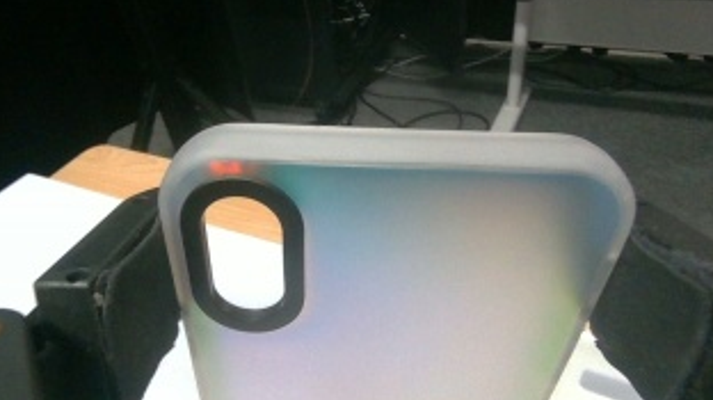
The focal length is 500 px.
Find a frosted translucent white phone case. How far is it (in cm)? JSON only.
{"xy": [394, 300], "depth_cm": 7.9}
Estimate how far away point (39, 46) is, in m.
1.239
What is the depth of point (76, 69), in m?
1.350
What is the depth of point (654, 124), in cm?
153.9
